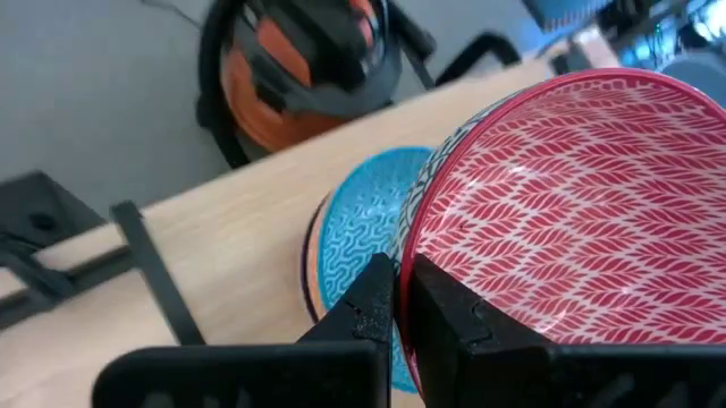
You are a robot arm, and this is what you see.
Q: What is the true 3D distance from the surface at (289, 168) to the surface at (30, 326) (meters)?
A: approximately 0.271 m
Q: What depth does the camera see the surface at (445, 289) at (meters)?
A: approximately 0.080 m
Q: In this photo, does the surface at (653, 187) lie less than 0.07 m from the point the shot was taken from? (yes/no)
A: no
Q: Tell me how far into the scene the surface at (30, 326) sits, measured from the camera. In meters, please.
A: approximately 0.309 m
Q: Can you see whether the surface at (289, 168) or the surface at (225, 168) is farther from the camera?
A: the surface at (225, 168)
